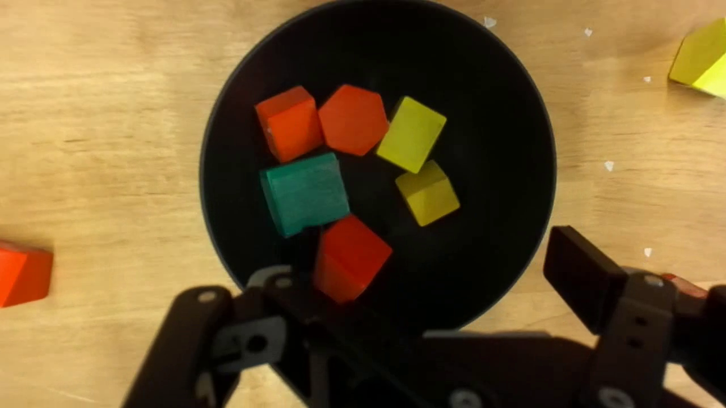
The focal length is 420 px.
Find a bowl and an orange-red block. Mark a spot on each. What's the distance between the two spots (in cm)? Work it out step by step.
Bowl: pixel (502, 170), depth: about 22.7 cm
Orange-red block: pixel (25, 276), depth: about 23.6 cm
Gap across the image: about 27.4 cm
Depth gap = 23.6 - 22.7 = 0.9 cm
Total distance = sqrt(gap across the image^2 + depth gap^2) = sqrt(27.4^2 + 0.9^2) = 27.4 cm
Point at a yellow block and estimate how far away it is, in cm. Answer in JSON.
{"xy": [702, 62], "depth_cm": 24.3}
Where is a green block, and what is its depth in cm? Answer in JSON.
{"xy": [309, 192], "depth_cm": 22.9}
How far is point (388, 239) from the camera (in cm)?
26.6
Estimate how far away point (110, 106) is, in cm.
24.3
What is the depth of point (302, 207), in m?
0.229
